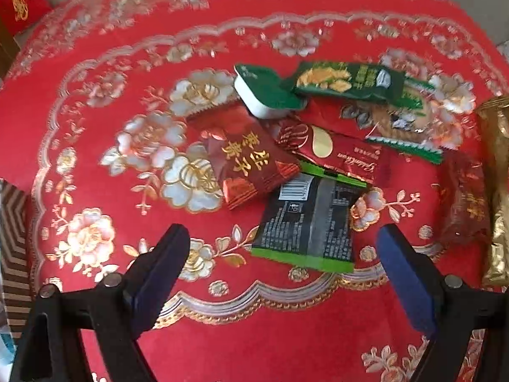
<question>Measuring how far the dark red packet at pixel (247, 158) is from the long green packet at pixel (348, 82), with the tape's end hooked on the dark red packet at pixel (247, 158), which way does the tape run across the photo: left or right?
A) left
B) right</question>
<answer>B) right</answer>
<question>From the camera's view, is it untrue that the dark red packet at pixel (247, 158) is not to the right of the long green packet at pixel (348, 82)?
A) yes
B) no</question>
<answer>B) no</answer>
<question>Viewing this photo on a small screen that starts at the top and scrolls down, which of the long green packet at pixel (348, 82) or the dark red packet at pixel (247, 158) comes into view last?
A) the long green packet
B) the dark red packet</question>
<answer>B) the dark red packet</answer>
